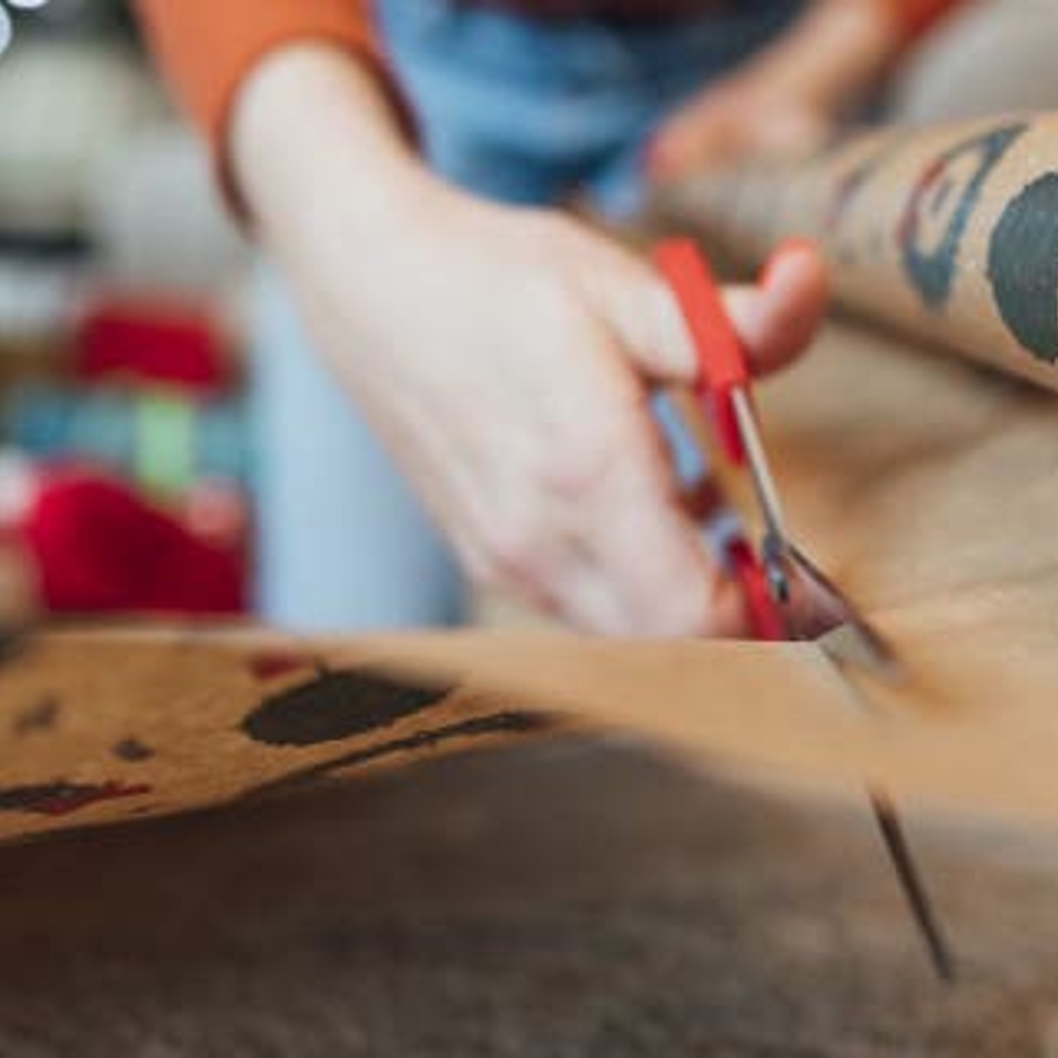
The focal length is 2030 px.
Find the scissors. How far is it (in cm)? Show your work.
Location: (775, 550)
Endpoints: (669, 239), (947, 980)
Size in the image = √((947 − 669)² + (980 − 239)²) = 791 px
Actual size ≈ 18.0 cm
Depth = focal length × actual size ÷ size in the image = 2030 × 18.0 ÷ 791 = 46.2 cm
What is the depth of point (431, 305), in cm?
52.3
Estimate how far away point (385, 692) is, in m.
0.357
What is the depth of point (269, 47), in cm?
61.0
